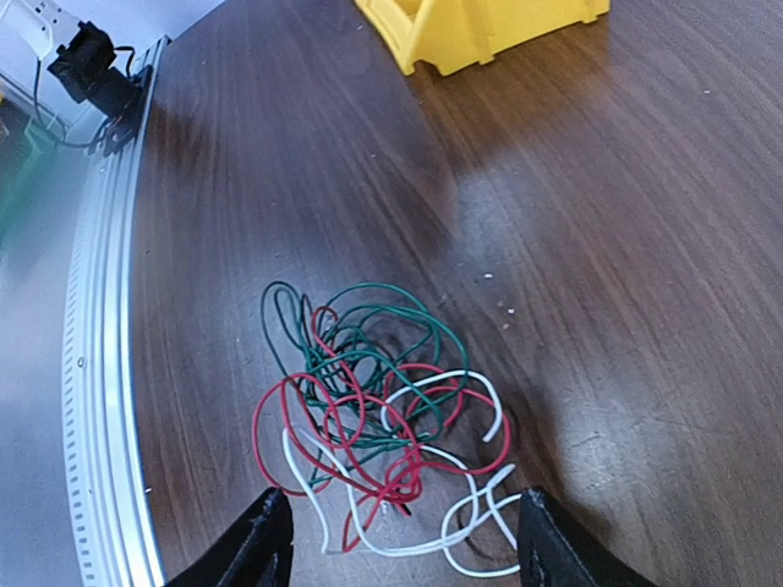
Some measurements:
end effector lateral offset to the yellow bin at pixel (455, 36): 3.5 cm to the right.
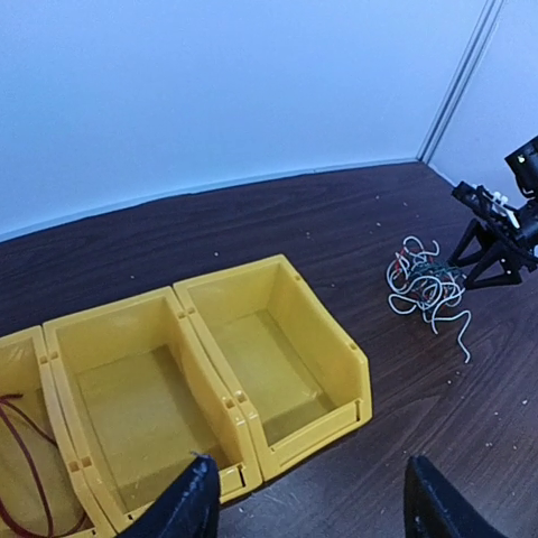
end effector lateral offset to the yellow bin at pixel (294, 372): 1.8 cm to the left.
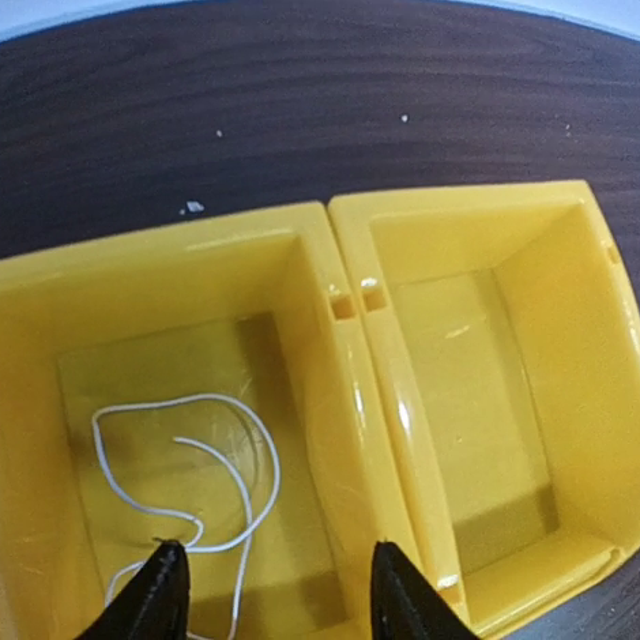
end effector lateral offset to the yellow bin at pixel (533, 443): 12.9 cm to the right.
